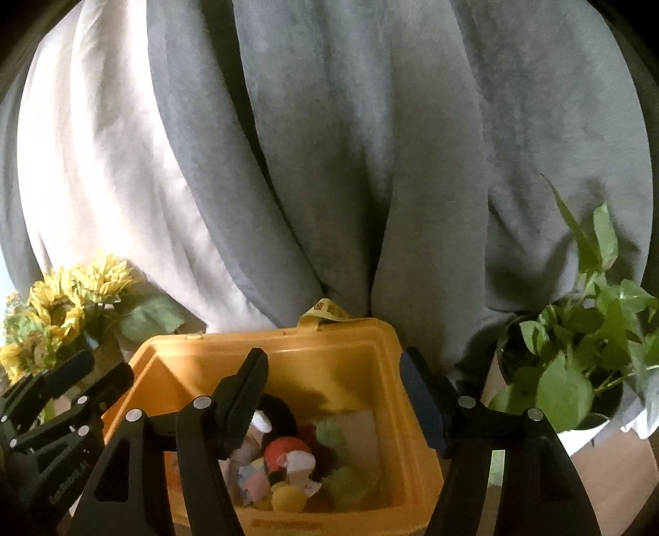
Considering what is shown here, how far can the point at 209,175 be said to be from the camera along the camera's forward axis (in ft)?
0.626

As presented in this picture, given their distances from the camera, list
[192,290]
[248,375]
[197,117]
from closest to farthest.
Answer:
[248,375], [197,117], [192,290]

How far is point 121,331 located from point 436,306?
1.204 feet

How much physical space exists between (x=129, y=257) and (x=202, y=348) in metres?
0.164

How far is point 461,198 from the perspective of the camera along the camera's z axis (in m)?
0.159

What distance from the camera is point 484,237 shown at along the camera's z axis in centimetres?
19.0

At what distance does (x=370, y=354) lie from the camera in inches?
9.65

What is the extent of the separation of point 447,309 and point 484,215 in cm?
9.5

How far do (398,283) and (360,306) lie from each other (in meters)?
0.071

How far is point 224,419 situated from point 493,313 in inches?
13.75

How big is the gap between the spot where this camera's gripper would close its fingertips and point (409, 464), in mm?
87

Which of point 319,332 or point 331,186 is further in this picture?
point 319,332

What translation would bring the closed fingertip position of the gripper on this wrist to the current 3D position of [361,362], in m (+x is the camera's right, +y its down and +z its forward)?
(0.028, 0.044, 0.122)

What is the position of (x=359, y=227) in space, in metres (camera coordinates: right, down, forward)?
(0.025, -0.053, 0.240)

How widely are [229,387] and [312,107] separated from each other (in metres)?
0.206

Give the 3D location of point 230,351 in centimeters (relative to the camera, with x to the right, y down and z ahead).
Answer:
(-10.8, 7.1, 24.6)

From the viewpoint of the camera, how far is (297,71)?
152 millimetres

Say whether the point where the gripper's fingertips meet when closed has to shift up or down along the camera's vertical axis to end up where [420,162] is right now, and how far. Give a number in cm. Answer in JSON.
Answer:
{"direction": "up", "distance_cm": 11.6}

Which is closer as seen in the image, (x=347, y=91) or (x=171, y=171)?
(x=347, y=91)

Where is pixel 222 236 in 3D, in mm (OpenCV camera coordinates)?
(-113, -48, 238)

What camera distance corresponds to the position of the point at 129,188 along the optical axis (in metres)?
0.218

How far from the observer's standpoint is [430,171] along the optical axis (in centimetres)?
14.9

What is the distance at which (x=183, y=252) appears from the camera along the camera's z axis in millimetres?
287

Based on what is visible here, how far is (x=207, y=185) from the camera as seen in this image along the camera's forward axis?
0.650 ft

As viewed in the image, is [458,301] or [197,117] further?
[458,301]

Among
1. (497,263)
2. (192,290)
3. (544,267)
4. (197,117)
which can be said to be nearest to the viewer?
(197,117)

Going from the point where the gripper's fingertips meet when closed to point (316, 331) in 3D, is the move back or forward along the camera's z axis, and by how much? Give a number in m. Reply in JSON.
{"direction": "forward", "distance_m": 0.115}
